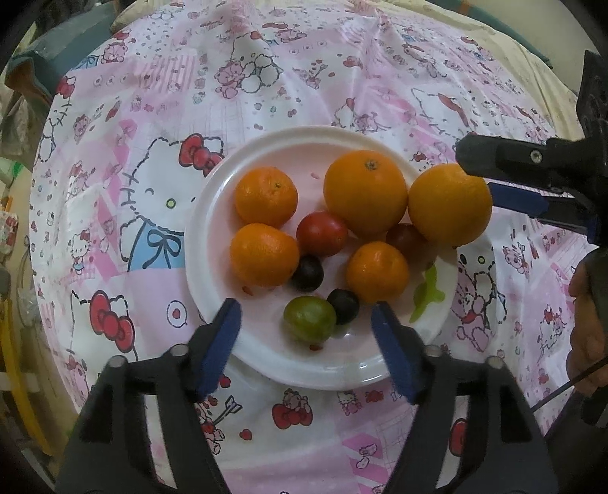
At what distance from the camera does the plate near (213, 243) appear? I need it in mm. 149
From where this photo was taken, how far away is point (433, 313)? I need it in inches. 5.5
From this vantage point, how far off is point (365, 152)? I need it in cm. 14.4
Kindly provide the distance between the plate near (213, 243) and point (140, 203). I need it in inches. 3.1
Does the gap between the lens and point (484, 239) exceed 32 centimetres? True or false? False.
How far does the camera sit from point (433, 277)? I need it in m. 0.154
